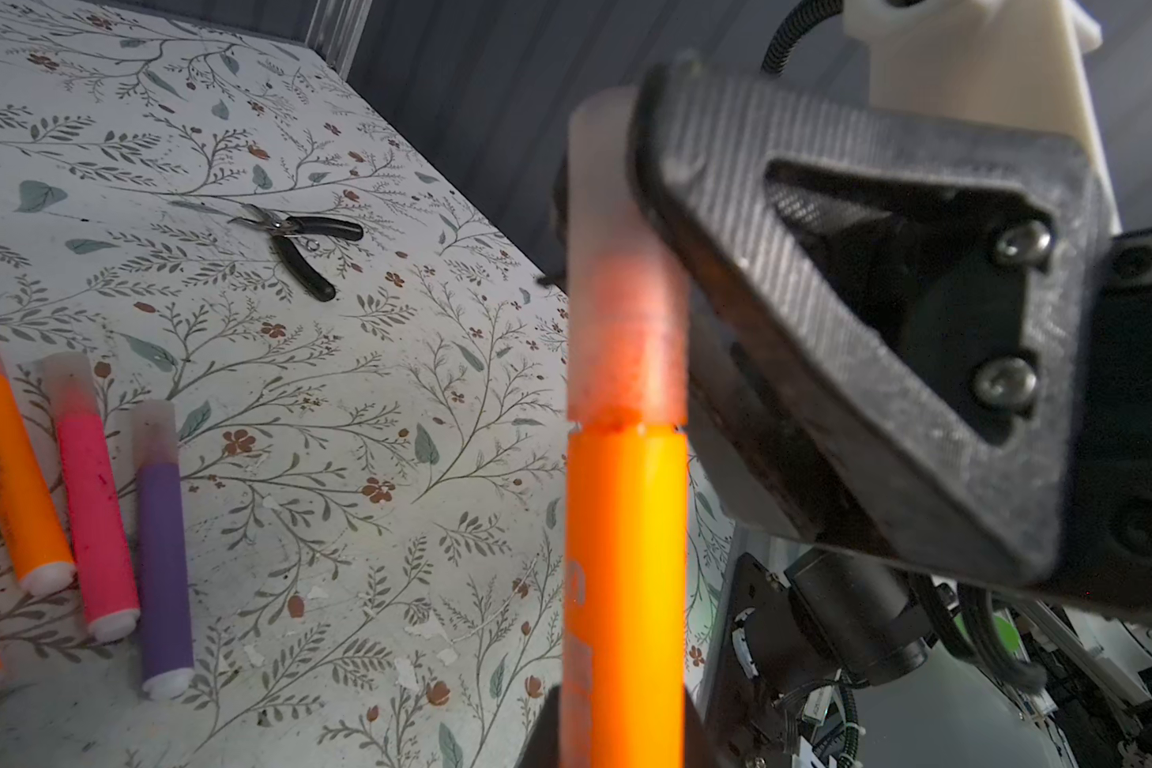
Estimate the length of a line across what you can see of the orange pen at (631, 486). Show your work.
Actual size: about 1.4 cm
Endpoints: (567, 485), (686, 487)
Apparent size = sqrt((686 - 567)^2 + (487 - 485)^2) = 119 px
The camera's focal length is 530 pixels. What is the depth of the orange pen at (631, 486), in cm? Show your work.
Distance = focal length * actual size / apparent size = 530 * 1.4 / 119 = 6.2 cm
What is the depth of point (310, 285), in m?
0.38
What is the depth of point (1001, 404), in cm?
7.7
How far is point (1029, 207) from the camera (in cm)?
8.2
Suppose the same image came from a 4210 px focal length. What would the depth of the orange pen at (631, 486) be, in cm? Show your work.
Distance = focal length * actual size / apparent size = 4210 * 1.4 / 119 = 49.5 cm
